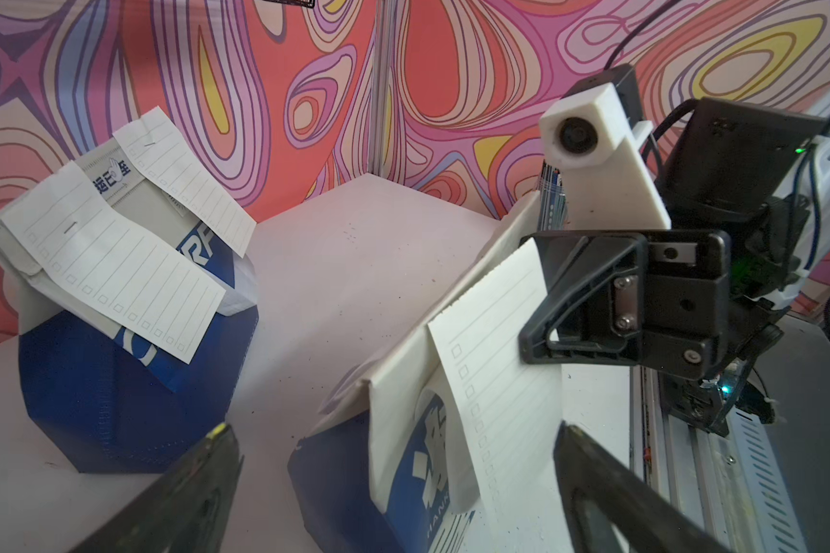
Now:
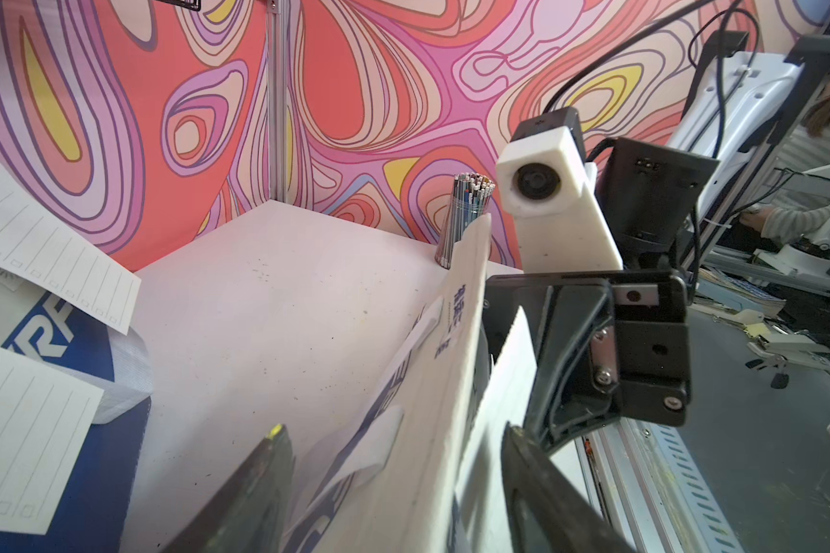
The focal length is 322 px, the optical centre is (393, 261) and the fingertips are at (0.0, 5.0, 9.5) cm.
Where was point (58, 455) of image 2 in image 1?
[197, 322]
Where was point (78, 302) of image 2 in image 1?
[216, 230]
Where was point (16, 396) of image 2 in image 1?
[179, 279]
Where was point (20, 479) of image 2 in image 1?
[178, 327]
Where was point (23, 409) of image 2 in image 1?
[182, 288]
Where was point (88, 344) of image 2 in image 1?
[221, 261]
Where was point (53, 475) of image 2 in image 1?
[194, 332]
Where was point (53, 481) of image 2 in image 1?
[194, 336]
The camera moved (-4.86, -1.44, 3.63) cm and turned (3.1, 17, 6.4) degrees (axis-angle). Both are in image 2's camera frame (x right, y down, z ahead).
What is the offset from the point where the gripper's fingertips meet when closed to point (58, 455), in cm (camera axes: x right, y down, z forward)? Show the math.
In image 1: (197, 322)
Lens distortion: small, but non-square pixels can throw off triangulation
Depth ~ 17.0 cm
Right of the camera ~ -17.7 cm
Down from the camera ~ 9.6 cm
Offset = (right, down, depth) - fingertips = (-17.7, 9.6, 17.0) - (0.0, 5.0, 9.5) = (-17.7, 4.6, 7.5) cm
If I closed now, would that point be between the fingertips? no
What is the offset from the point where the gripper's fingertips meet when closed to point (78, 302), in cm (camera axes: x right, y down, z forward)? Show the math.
In image 1: (216, 230)
Lens distortion: small, but non-square pixels can throw off triangulation
Depth ~ 21.4 cm
Right of the camera = (x - centre x) * depth / focal length = (78 - 393) * 21.4 / 322 = -20.9 cm
Down from the camera = (y - centre y) * depth / focal length = (302 - 261) * 21.4 / 322 = 2.7 cm
Offset = (right, down, depth) - fingertips = (-20.9, 2.7, 21.4) - (0.0, 5.0, 9.5) = (-20.9, -2.3, 11.9) cm
If I closed now, would that point be between the fingertips? no
